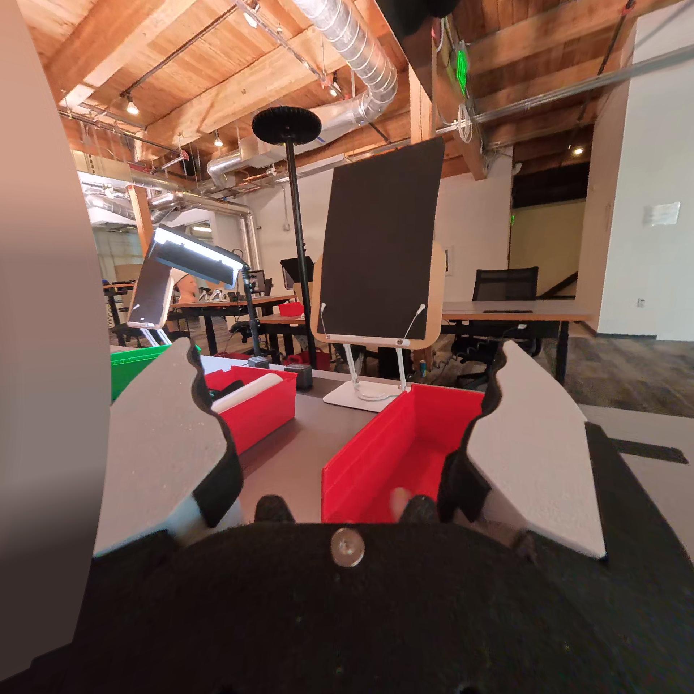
Pick the nearer of the white roll at (248, 392) and the spot at (118, 25).
Answer: the white roll at (248, 392)
Pick the nearer of the white stand at (360, 398) and the bench at (300, 432).
Answer: the bench
Pick the nearer of the green bin at (127, 368) and the black board at (378, 248).
Answer: the black board
Pick the nearer of the spot at (690, 369) and the spot at (342, 47).
Answer: the spot at (342, 47)
Pick the nearer of the spot at (687, 40) and the spot at (321, 428).
Answer: the spot at (321, 428)
Pick the nearer of the spot at (325, 106) and the spot at (385, 201).
Answer: the spot at (385, 201)
